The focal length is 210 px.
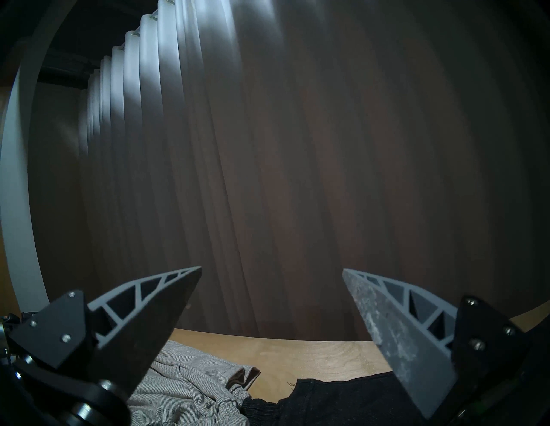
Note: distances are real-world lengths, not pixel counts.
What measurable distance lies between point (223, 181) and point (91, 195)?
1.507 metres

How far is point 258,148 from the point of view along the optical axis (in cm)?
94.9

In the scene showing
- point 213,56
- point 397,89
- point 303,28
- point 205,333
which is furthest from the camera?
point 213,56

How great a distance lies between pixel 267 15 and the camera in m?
0.883

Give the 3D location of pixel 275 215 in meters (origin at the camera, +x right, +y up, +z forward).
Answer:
(0.015, -0.014, 0.936)

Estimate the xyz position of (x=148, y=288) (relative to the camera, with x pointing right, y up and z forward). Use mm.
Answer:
(-49, -30, 78)

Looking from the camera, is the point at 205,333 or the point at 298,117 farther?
the point at 298,117

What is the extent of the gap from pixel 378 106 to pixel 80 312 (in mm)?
902

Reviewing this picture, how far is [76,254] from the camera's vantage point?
161.9 centimetres

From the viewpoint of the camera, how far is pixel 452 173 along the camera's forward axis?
62.8 cm

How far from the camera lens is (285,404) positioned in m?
0.212

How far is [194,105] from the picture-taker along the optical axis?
106.9cm

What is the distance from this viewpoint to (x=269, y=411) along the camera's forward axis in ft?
0.685

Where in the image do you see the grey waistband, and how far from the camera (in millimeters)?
(208, 395), 218 millimeters

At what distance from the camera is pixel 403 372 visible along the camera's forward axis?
0.197 feet

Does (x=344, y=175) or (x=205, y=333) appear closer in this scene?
(x=205, y=333)

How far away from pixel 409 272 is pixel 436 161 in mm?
405

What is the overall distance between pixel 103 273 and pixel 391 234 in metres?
2.209
